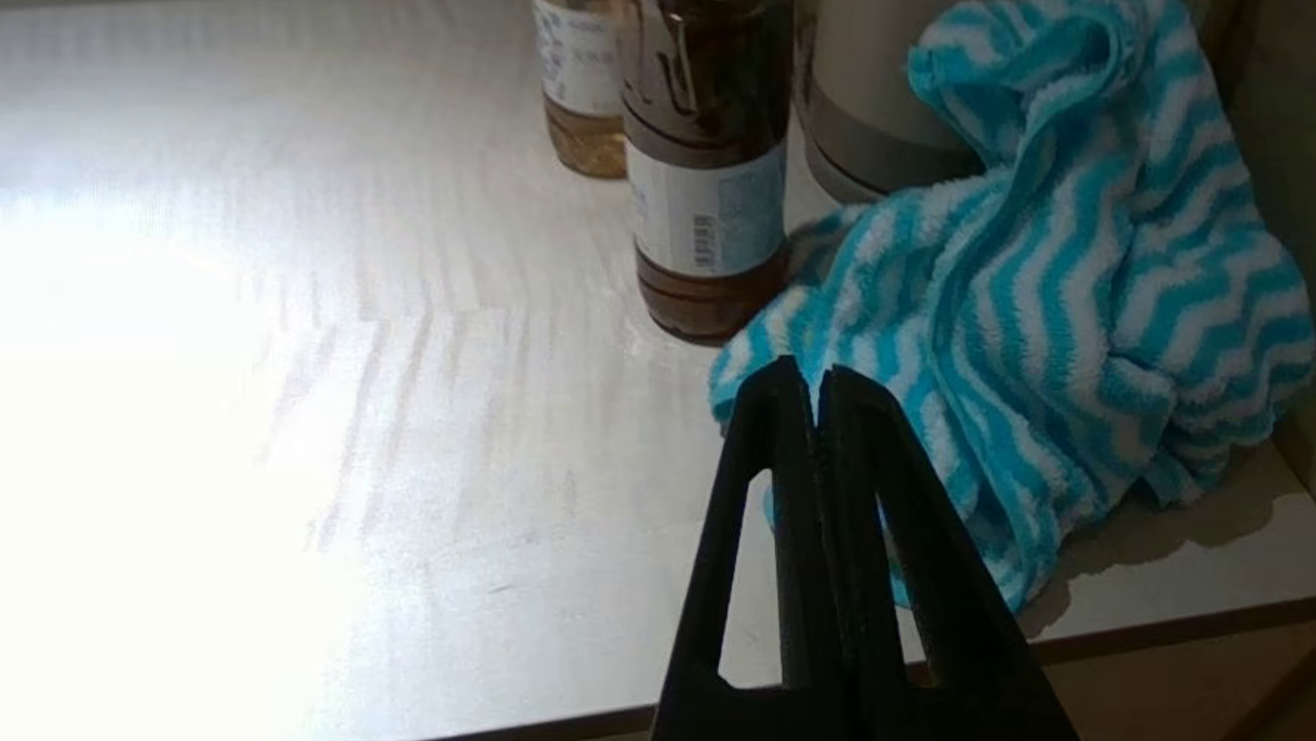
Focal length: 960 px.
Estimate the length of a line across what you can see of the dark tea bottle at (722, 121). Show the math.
Real size ≈ 6.0 cm
Endpoints: (624, 121), (788, 121)
Size in pixels = 788 − 624 = 164 px
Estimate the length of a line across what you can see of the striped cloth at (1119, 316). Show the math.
Real size ≈ 14.4 cm
Endpoints: (925, 189), (1276, 418)
Size in pixels = √((1276 − 925)² + (418 − 189)²) = 419 px
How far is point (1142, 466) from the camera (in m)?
0.33
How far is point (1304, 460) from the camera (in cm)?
37.3
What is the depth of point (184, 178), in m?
0.49
